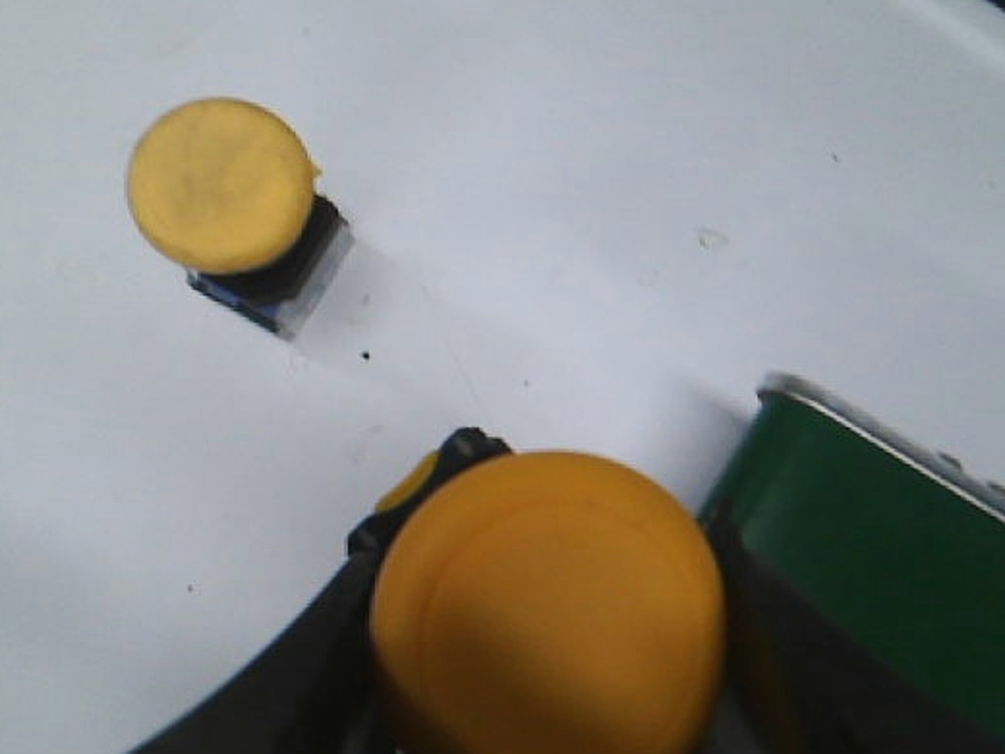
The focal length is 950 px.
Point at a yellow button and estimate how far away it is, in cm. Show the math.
Pixel: (549, 604)
Edges: (380, 662), (724, 613)
Apparent span = sqrt((724 - 380)^2 + (662 - 613)^2) = 347 px
True span: about 3.8 cm
Depth = focal length * true span / apparent span = 950 * 3.8 / 347 = 10.4 cm
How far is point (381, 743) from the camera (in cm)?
11.1
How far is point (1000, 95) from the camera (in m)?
0.30
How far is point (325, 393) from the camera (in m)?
0.27
